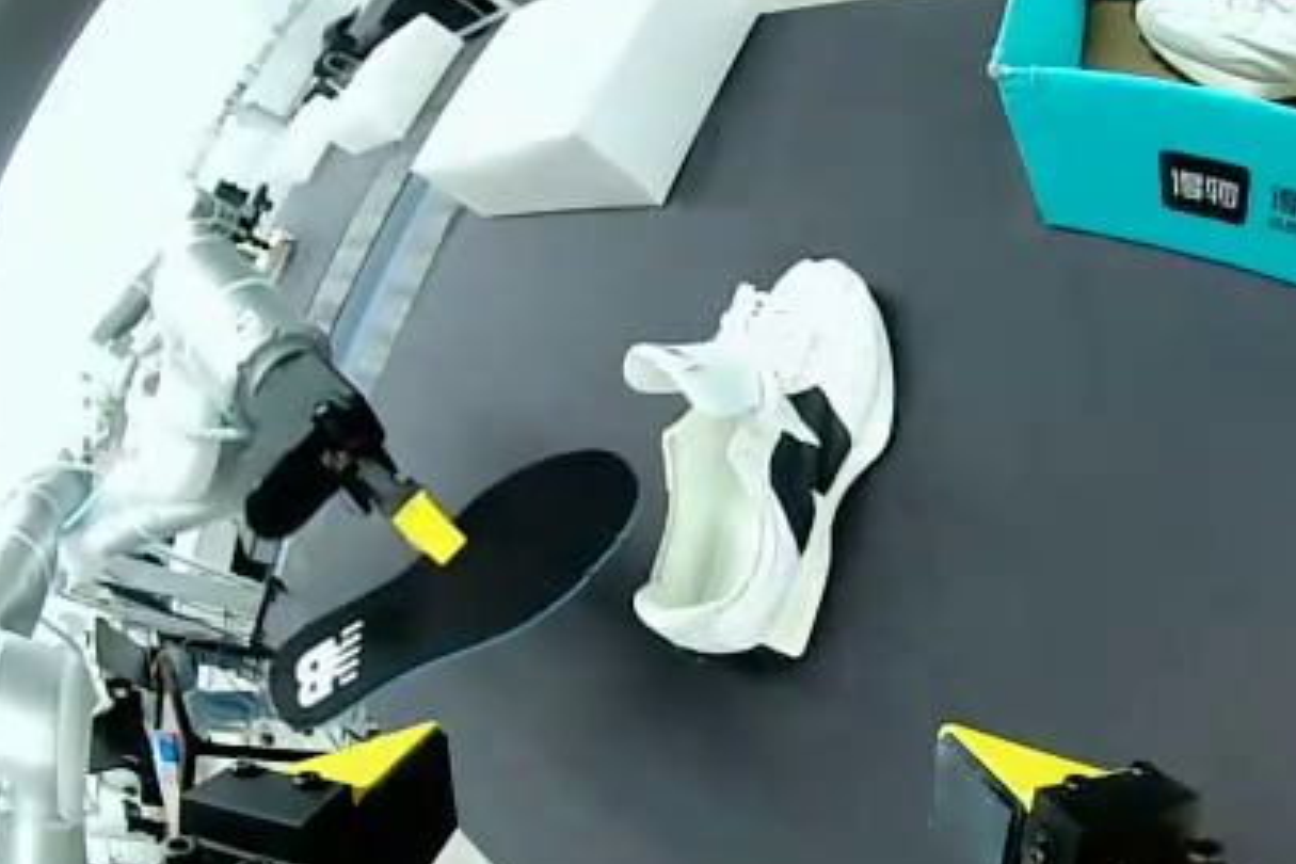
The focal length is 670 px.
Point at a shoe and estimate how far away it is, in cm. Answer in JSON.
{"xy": [792, 385], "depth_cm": 41.9}
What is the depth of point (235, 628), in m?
1.922
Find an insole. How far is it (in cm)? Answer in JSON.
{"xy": [542, 529], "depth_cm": 38.3}
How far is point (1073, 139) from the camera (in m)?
0.313
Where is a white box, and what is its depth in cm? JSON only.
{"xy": [577, 107], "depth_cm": 55.4}
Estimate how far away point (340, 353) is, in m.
1.213
